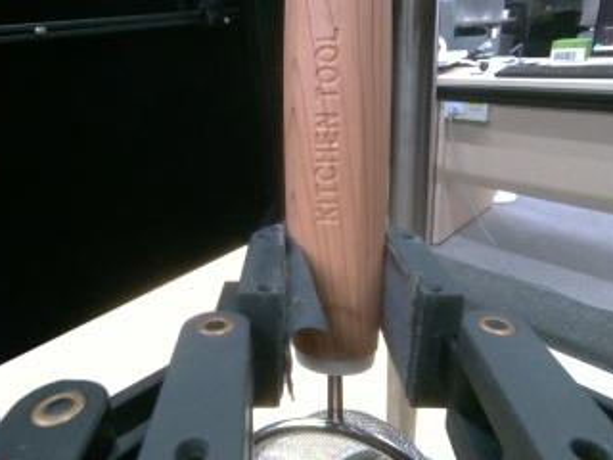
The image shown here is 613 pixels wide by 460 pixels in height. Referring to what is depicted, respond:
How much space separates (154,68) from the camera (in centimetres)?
119.9

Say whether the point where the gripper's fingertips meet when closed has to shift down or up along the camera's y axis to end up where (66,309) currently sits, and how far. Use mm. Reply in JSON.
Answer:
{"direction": "down", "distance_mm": 228}

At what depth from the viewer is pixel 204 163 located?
139.1 cm

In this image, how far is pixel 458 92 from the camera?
1.340 m

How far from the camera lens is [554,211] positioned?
6.537 ft

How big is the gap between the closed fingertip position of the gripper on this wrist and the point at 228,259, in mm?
603

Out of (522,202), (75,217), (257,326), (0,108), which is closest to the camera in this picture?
(257,326)

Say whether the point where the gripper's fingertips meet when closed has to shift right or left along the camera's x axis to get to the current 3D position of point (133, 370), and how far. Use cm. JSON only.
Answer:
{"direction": "left", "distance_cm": 21.3}

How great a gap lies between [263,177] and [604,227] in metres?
1.484

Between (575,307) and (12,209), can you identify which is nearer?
(12,209)

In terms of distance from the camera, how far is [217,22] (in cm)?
129.1

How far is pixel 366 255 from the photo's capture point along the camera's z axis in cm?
9.2

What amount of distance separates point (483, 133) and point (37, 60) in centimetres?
139.4

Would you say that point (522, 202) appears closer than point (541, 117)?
No

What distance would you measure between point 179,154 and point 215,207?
0.783 ft

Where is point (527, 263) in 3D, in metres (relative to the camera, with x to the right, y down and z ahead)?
(0.862, 0.131, 1.648)

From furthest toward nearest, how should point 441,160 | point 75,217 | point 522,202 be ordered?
point 522,202
point 441,160
point 75,217

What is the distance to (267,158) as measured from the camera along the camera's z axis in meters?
1.542

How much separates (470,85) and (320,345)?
1.395 meters

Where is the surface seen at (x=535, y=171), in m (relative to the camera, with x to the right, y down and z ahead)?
(0.775, -0.198, 1.433)

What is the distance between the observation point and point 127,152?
3.941 ft

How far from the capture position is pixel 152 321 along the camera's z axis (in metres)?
0.572

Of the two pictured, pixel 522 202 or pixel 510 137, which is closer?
pixel 510 137

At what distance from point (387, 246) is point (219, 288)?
0.559 metres

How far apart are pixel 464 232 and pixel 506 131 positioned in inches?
22.23

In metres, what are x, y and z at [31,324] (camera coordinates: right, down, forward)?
(-0.775, 0.268, 1.140)

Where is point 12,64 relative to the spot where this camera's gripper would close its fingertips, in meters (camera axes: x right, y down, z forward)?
(-0.709, -0.403, 0.852)
